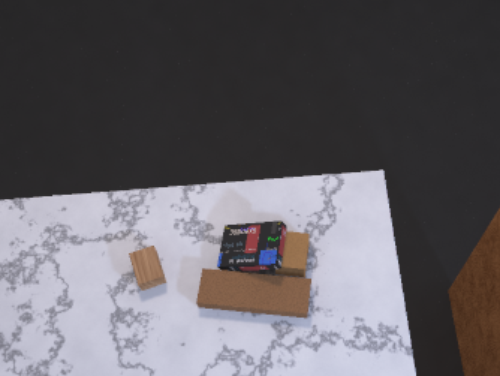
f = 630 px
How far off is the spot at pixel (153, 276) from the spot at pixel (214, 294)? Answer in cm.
10cm.
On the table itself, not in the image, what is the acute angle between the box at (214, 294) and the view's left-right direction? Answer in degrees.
8°.
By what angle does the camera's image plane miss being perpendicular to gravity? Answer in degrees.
29°.
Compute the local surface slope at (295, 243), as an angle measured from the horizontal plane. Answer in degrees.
0°.
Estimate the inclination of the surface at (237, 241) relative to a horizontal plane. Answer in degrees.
23°.
